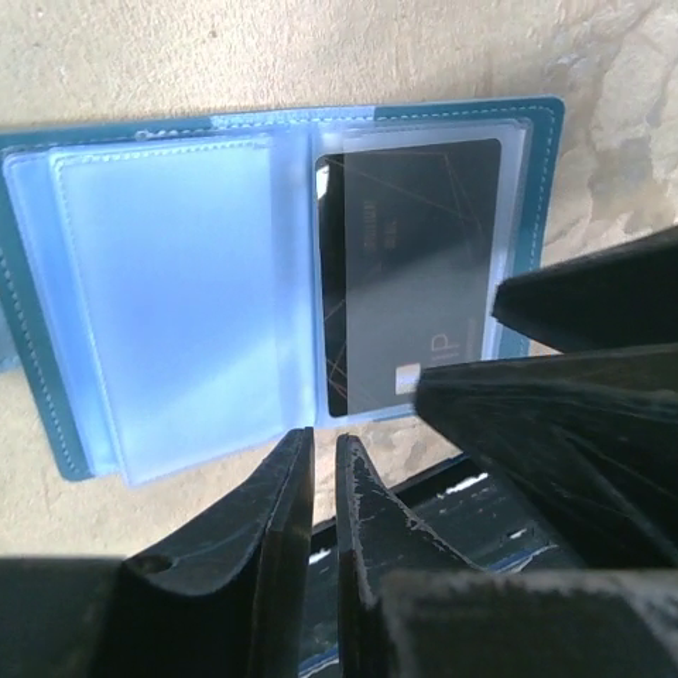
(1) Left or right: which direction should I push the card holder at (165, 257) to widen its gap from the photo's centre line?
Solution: left
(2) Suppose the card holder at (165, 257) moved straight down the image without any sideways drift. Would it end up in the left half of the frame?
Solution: yes
